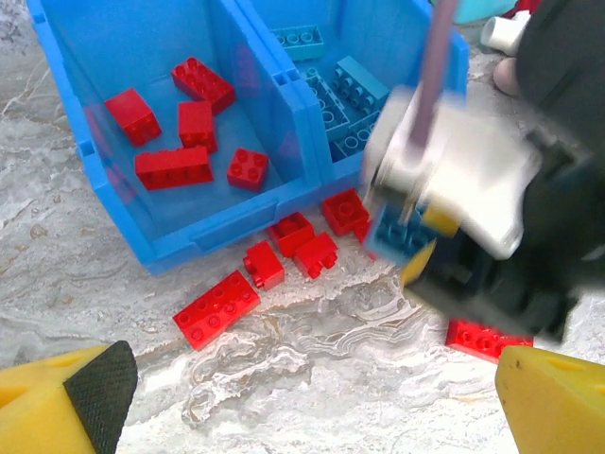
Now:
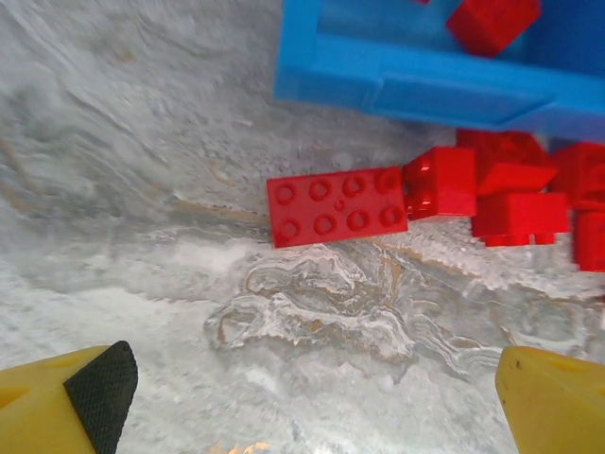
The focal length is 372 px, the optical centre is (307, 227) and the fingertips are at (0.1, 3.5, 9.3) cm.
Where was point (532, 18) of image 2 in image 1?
[264, 162]
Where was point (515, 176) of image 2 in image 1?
[294, 238]
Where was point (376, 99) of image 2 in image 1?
[201, 248]
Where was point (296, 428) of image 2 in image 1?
[266, 446]
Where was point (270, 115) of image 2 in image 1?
[162, 283]
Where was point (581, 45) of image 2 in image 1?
[289, 166]
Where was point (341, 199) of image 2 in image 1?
[214, 303]
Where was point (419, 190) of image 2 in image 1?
[252, 274]
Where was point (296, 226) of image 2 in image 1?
[200, 331]
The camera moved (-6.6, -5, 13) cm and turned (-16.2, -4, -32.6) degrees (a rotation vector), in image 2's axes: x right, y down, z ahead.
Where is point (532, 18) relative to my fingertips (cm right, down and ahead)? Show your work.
Match in image 1: (264, 162)
Lens distortion: small
Corrected for the turn = (264, 162) rotated by (16.2, 4, 32.6) degrees = (363, 44)
Disparity in x = 363 - 532 = -169 px
Pixels from centre = 363 - 307 = 56 px
Depth = (focal length · move right - pixels from centre · move ahead) / disparity = (372 · (-6.6) - 56 · 13) / (-169) = (-2455.2 - 728) / (-169) = -3183.2 / (-169) = 18.8 cm
Right of the camera ≈ 11.5 cm
Down from the camera ≈ -10.7 cm
From the fingertips = (right, down, depth) - fingertips = (11.5, -10.7, 18.8) - (0.1, 3.5, 9.3) = (11.4, -14.2, 9.5) cm
Would the fingertips close on that exact spot? no
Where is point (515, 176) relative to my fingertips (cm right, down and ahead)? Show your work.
Match in image 1: (294, 238)
Lens distortion: small
Corrected for the turn = (294, 238) rotated by (16.2, 4, 32.6) degrees = (345, 135)
Disparity in x = 345 - 515 = -170 px
Pixels from centre = 345 - 307 = 38 px
Depth = (focal length · move right - pixels from centre · move ahead) / disparity = (372 · (-6.6) - 38 · 13) / (-170) = (-2455.2 - 494) / (-170) = -2949.2 / (-170) = 17.3 cm
Right of the camera ≈ 9.8 cm
Down from the camera ≈ -2.4 cm
From the fingertips = (right, down, depth) - fingertips = (9.8, -2.4, 17.3) - (0.1, 3.5, 9.3) = (9.7, -5.9, 8.0) cm
Would the fingertips close on that exact spot? no
